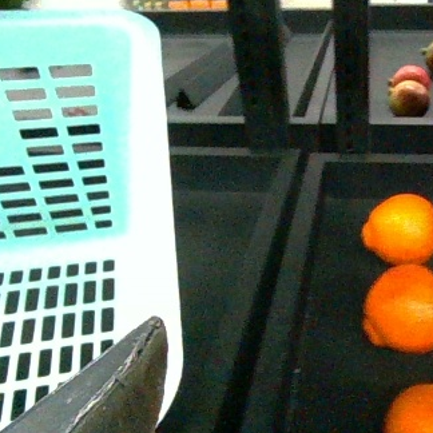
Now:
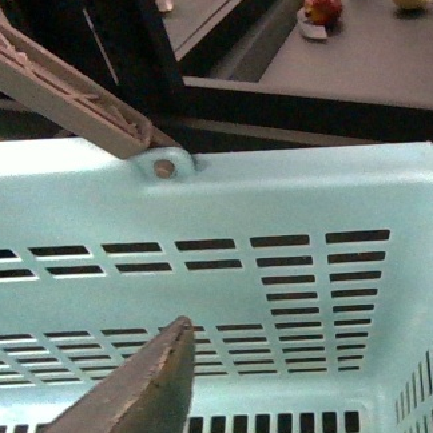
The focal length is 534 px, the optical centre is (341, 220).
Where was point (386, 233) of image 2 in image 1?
[89, 68]
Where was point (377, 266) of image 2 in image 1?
[92, 101]
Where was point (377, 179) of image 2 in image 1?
[72, 22]
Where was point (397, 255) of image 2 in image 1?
[102, 89]
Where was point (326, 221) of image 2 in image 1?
[46, 54]
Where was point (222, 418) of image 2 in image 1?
[1, 274]
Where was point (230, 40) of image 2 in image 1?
hidden
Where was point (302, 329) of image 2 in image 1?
[55, 173]
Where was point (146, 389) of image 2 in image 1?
on the gripper
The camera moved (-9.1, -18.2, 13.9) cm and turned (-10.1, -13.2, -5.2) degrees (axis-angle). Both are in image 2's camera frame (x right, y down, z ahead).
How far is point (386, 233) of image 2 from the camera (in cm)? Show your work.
Match in image 1: (89, 68)
Lens distortion: small
Without the rotation = (89, 68) rotated by (10.1, 13.2, 5.2) degrees = (234, -41)
Disparity in y = -41 - 233 = -274 px
Pixels from centre = -41 - 220 = -261 px
Depth = (focal length * move down - pixels from centre * move ahead) / disparity = (534 * (-18.2) - (-261) * 13.9) / (-274) = (-9718.8 - (-3627.9)) / (-274) = -6090.9 / (-274) = 22.2 cm
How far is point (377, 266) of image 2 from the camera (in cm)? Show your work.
Match in image 1: (92, 101)
Lens distortion: small
Without the rotation = (92, 101) rotated by (10.1, 13.2, 5.2) degrees = (235, -7)
Disparity in y = -7 - 266 = -273 px
Pixels from centre = -7 - 220 = -227 px
Depth = (focal length * move down - pixels from centre * move ahead) / disparity = (534 * (-18.2) - (-227) * 13.9) / (-273) = (-9718.8 - (-3155.3)) / (-273) = -6563.5 / (-273) = 24.0 cm
